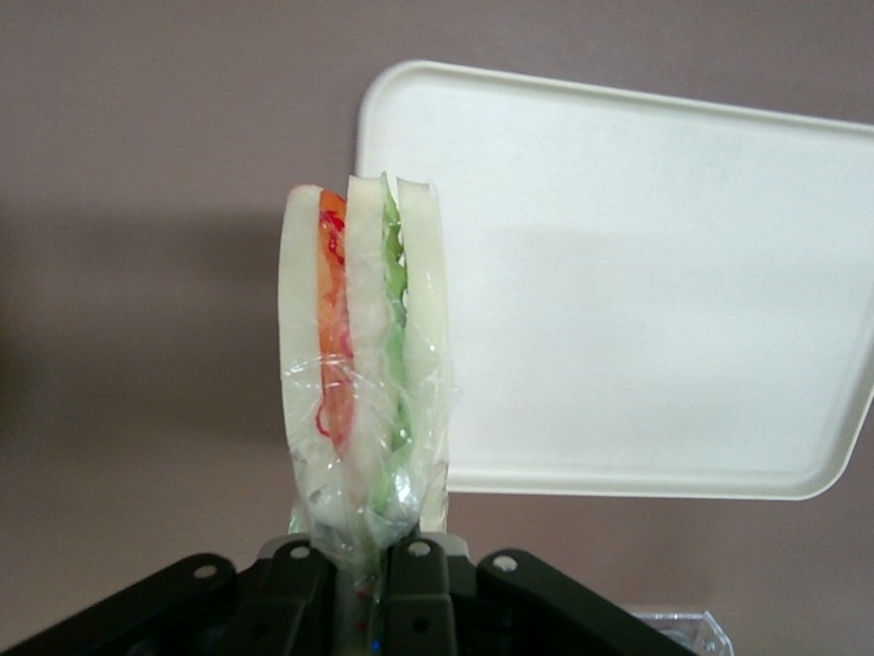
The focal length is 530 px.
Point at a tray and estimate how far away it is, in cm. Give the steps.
Location: (660, 258)
Edge pixels: (610, 493), (619, 90)
Apparent size = √((619 − 610)² + (493 − 90)²) = 403 px
Actual size ≈ 28.0 cm
Distance from the camera = focal length × actual size / apparent size = 530 × 28.0 / 403 = 36.8 cm
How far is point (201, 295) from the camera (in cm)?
32.6
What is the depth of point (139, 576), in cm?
38.2
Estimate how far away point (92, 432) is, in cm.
34.6
